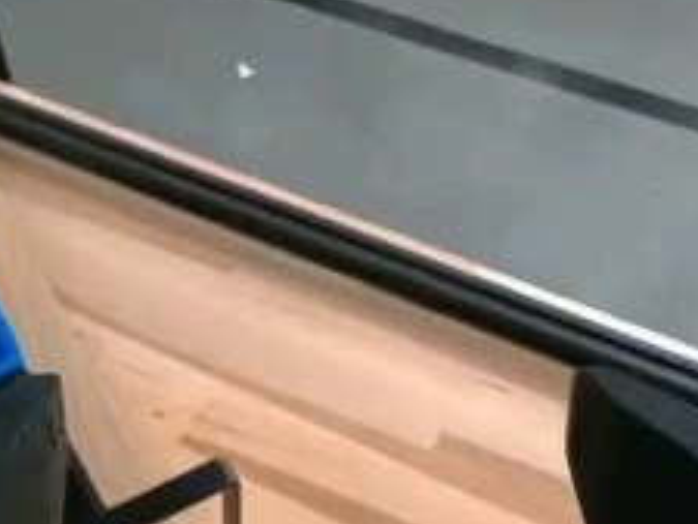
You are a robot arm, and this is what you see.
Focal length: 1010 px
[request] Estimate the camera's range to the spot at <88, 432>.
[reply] Around 0.495 m.
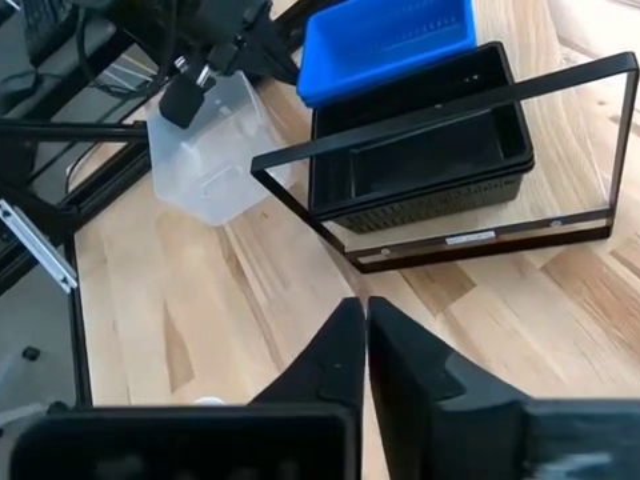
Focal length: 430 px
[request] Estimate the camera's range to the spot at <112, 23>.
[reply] Around 0.893 m.
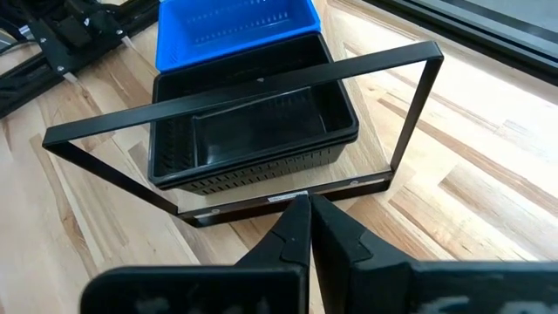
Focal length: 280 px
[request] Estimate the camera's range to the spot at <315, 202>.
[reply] Around 0.096 m.
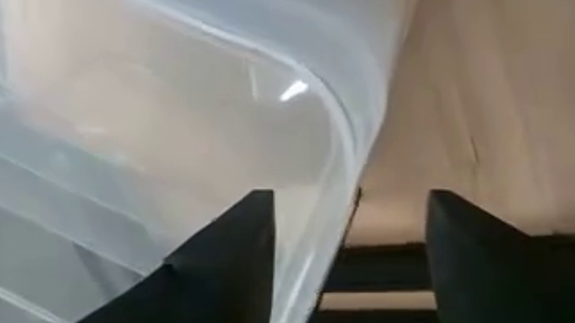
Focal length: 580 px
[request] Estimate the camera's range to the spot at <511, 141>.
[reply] Around 0.282 m.
